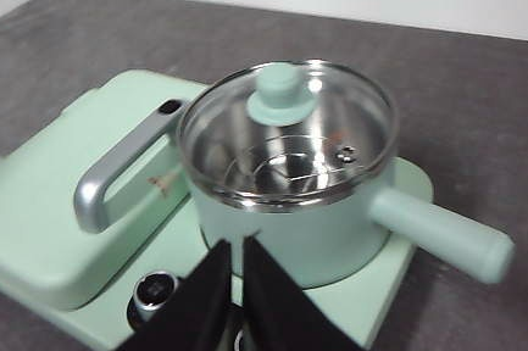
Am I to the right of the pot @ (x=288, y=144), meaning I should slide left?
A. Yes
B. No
B
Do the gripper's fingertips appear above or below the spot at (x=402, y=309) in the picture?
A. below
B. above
B
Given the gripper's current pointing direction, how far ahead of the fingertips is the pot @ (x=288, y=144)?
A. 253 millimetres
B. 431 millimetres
A
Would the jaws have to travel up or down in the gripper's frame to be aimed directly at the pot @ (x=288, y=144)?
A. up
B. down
B
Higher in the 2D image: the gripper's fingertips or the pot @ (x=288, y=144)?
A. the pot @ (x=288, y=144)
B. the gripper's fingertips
A
